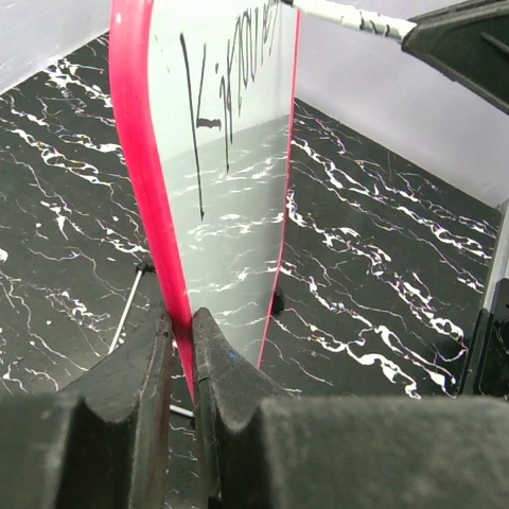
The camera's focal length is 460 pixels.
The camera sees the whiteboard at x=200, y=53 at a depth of 11 centimeters.
